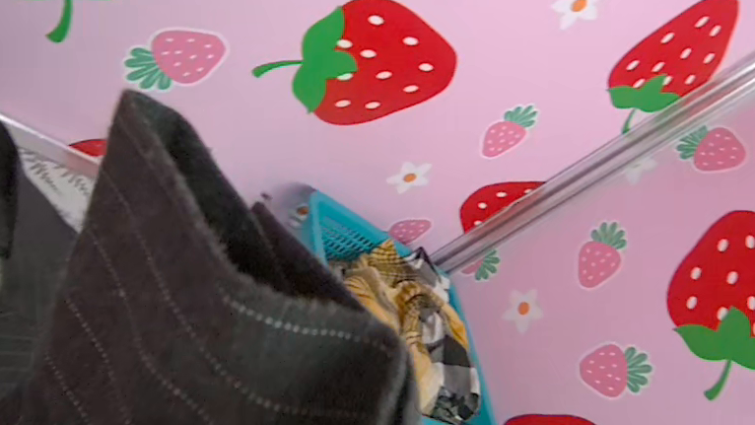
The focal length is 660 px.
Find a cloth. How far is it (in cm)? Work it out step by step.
Pixel: (424, 300)
Edges: (376, 247), (474, 413)
Span in pixels = sqrt((474 - 376)^2 + (413 - 247)^2) = 193 px
Physical span: about 23.9 cm
Depth = focal length * physical span / span in pixels = 660 * 23.9 / 193 = 81.7 cm
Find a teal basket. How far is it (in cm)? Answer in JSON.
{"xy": [358, 235], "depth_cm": 87.9}
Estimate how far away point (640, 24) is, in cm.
78.9
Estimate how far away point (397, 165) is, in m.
0.86
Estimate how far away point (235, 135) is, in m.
0.74
